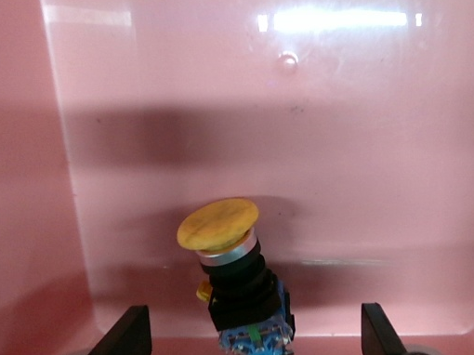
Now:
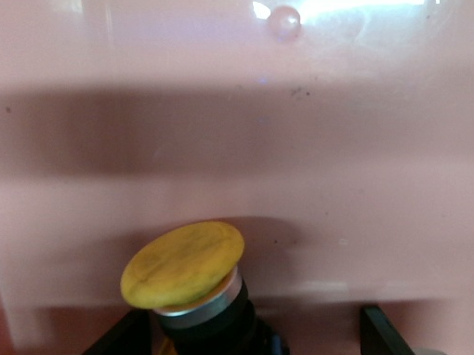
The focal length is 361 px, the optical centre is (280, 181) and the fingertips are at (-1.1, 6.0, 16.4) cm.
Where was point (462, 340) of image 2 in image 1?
[415, 288]
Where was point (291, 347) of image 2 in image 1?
[291, 292]
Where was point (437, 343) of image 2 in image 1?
[397, 291]
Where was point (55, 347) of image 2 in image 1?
[119, 292]
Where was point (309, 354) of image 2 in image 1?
[305, 298]
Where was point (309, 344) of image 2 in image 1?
[305, 291]
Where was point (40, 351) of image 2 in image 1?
[108, 296]
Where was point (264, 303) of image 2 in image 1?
[271, 258]
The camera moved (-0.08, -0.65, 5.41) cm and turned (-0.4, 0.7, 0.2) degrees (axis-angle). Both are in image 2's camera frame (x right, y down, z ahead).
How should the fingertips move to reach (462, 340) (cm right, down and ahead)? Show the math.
Match in image 1: (415, 288)
Lens distortion: small
With the camera's turn undone = (415, 288) rotated by (0.4, -0.7, -0.2) degrees = (410, 284)
Parallax in y = 284 - 340 = -56 px
Pixels from centre = 284 - 181 = 103 px
Depth = (focal length * move down - pixels from centre * move ahead) / parallax = (361 * (-0.65) - 103 * 5.41) / (-56) = (-234.65 - 557.23) / (-56) = -791.88 / (-56) = 14.1 cm
Right of the camera = (x - centre x) * depth / focal length = (462 - 280) * 14.1 / 361 = 7.1 cm
Down from the camera = (y - centre y) * depth / focal length = (340 - 181) * 14.1 / 361 = 6.2 cm
Offset = (right, down, depth) - fingertips = (7.1, 6.2, 14.1) - (-1.1, 6.0, 16.4) = (8.2, 0.2, -2.3) cm
Is that point where the fingertips would close? no
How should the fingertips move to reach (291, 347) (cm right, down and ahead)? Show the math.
Match in image 1: (291, 292)
Lens distortion: small
With the camera's turn undone = (291, 292) rotated by (0.4, -0.7, -0.2) degrees = (287, 289)
Parallax in y = 289 - 347 = -58 px
Pixels from centre = 289 - 181 = 108 px
Depth = (focal length * move down - pixels from centre * move ahead) / parallax = (361 * (-0.65) - 108 * 5.41) / (-58) = (-234.65 - 584.28) / (-58) = -818.93 / (-58) = 14.1 cm
Right of the camera = (x - centre x) * depth / focal length = (291 - 280) * 14.1 / 361 = 0.4 cm
Down from the camera = (y - centre y) * depth / focal length = (347 - 181) * 14.1 / 361 = 6.5 cm
Offset = (right, down, depth) - fingertips = (0.4, 6.5, 14.1) - (-1.1, 6.0, 16.4) = (1.5, 0.5, -2.3) cm
Is that point where the fingertips would close? yes
